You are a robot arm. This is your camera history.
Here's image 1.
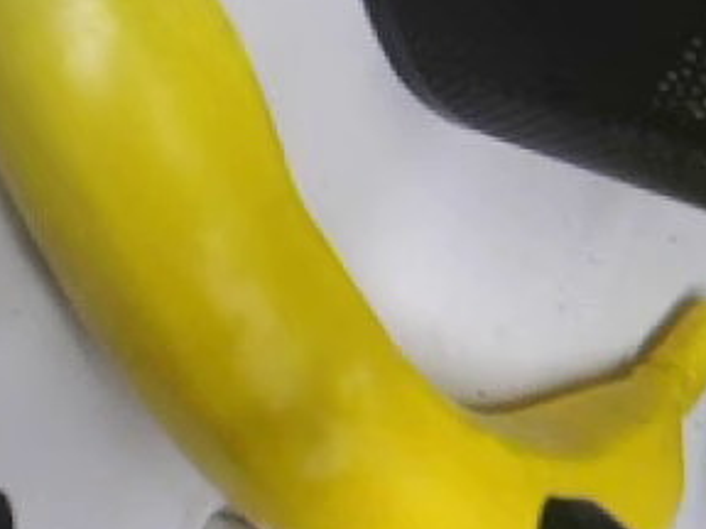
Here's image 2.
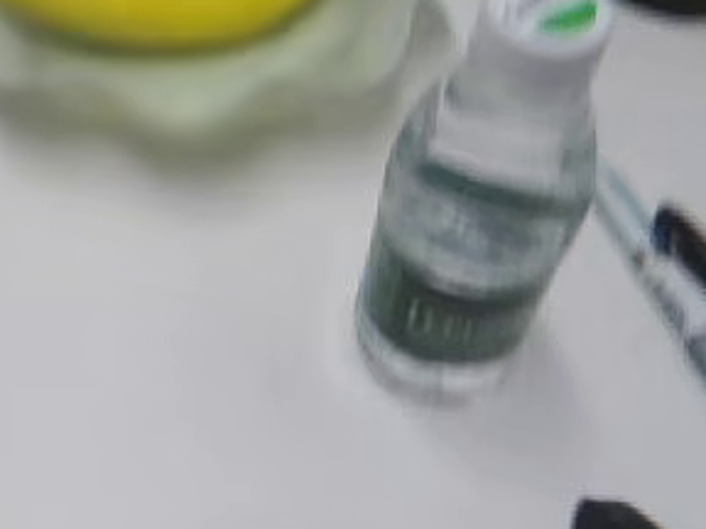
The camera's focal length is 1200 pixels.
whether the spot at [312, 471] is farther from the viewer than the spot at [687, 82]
No.
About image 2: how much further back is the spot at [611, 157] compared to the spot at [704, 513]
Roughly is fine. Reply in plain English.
Subtracting the depth of the spot at [704, 513] from that of the spot at [611, 157] gives 3 inches.
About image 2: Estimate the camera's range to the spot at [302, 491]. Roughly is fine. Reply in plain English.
Along the camera's viewing axis, the spot at [302, 491] is 16 inches out.
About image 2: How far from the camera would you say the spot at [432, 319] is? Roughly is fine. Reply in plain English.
Looking through the camera, the spot at [432, 319] is about 14 inches away.
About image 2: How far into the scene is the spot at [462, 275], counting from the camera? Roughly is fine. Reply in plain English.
The depth at the spot at [462, 275] is 14 inches.
